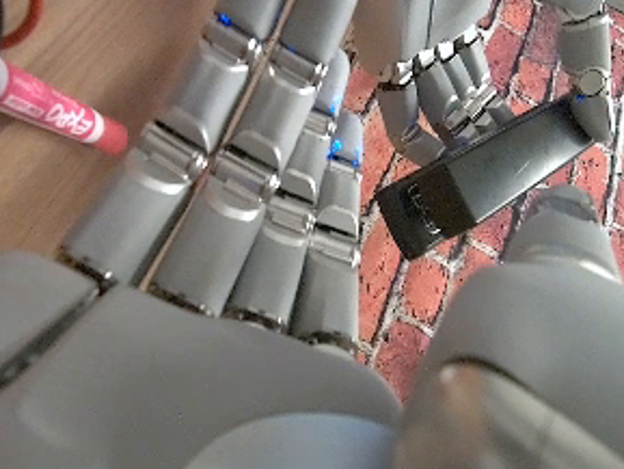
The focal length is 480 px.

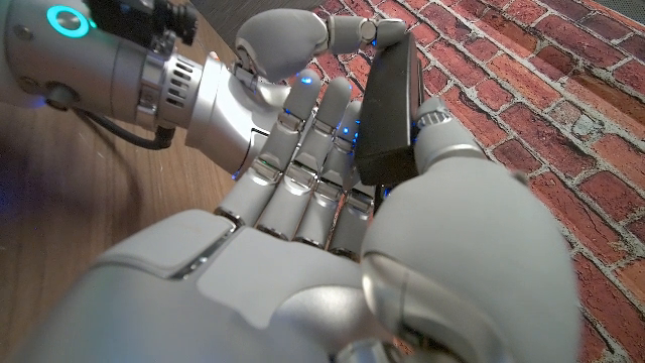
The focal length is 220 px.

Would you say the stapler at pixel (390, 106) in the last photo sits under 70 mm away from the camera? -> no
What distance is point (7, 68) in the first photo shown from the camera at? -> around 170 mm
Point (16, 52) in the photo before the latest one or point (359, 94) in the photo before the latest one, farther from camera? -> point (359, 94) in the photo before the latest one
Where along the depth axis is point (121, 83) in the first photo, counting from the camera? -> around 268 mm
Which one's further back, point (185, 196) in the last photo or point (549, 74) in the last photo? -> point (549, 74) in the last photo
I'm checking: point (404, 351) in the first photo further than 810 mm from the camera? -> no
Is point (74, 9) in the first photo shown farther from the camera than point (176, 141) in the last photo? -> no
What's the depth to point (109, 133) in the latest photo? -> around 208 mm
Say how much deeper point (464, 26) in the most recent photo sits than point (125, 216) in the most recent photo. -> around 457 mm
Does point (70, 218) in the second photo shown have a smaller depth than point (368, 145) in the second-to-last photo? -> yes
